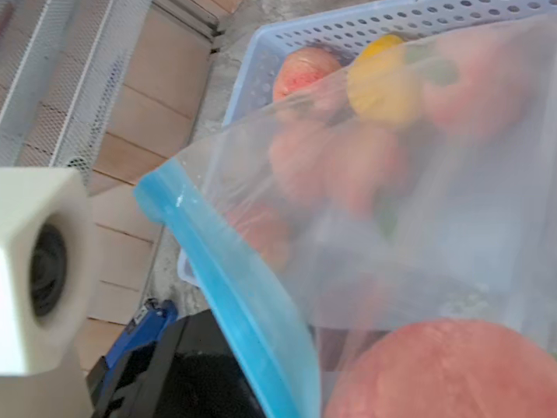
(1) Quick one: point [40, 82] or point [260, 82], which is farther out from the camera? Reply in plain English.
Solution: Point [40, 82], I'd say.
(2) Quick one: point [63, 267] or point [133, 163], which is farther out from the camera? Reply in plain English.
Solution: Point [133, 163], I'd say.
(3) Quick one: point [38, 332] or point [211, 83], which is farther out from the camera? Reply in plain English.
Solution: Point [211, 83], I'd say.
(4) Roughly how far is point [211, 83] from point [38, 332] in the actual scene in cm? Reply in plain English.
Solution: Approximately 73.5 centimetres.
